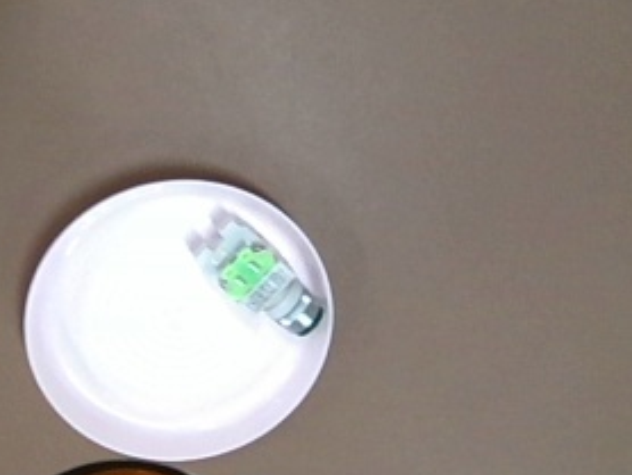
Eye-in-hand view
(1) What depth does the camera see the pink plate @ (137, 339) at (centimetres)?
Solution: ~53.4 centimetres
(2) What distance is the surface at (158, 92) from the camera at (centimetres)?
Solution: ~48.9 centimetres
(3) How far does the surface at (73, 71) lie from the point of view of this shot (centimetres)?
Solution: ~47.4 centimetres
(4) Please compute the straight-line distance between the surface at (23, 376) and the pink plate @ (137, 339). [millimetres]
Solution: ~74 millimetres
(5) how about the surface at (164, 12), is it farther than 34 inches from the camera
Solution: Nope
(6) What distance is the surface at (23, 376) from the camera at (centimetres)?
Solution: ~52.7 centimetres
